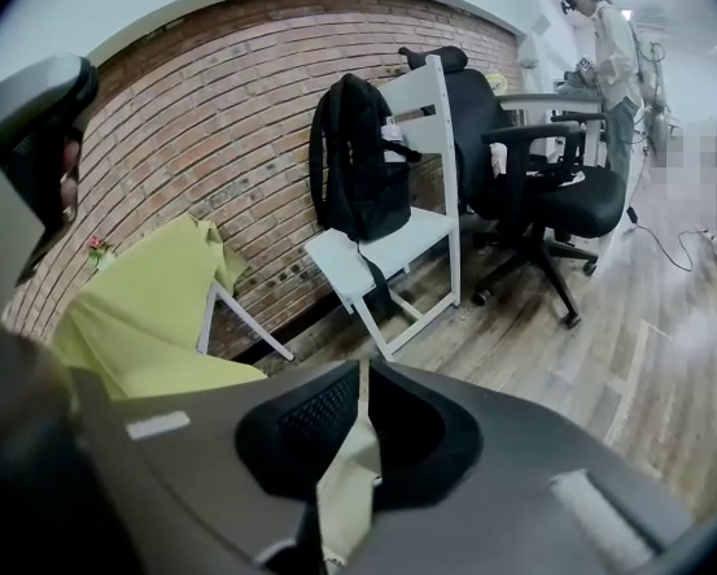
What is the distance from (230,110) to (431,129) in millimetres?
652

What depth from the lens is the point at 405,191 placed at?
50.1cm

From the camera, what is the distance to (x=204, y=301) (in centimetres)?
38.9

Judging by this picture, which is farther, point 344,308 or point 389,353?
point 344,308

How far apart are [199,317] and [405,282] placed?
2.860ft

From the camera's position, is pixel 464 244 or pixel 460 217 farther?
pixel 460 217

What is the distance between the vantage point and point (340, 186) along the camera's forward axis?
0.52 metres

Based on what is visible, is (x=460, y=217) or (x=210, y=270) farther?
(x=460, y=217)

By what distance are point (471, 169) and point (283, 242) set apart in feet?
2.59

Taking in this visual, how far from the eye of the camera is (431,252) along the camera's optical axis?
3.555 ft

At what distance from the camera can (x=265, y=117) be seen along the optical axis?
50.1cm

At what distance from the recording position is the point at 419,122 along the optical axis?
0.40 m

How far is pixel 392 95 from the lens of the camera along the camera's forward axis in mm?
398

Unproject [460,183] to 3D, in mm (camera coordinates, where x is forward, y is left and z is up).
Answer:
(602, -376, 376)

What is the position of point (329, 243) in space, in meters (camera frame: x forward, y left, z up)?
(0.652, 0.098, 0.150)

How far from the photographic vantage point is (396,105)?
416 mm

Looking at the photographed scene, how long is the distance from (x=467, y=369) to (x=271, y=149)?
1040mm

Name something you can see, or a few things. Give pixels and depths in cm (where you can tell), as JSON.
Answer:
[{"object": "red brick wall", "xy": [252, 83]}, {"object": "white chair", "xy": [393, 247], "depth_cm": 51.6}, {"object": "black office chair", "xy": [542, 195], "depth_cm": 37.6}, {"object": "black backpack", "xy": [357, 156], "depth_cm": 48.5}]
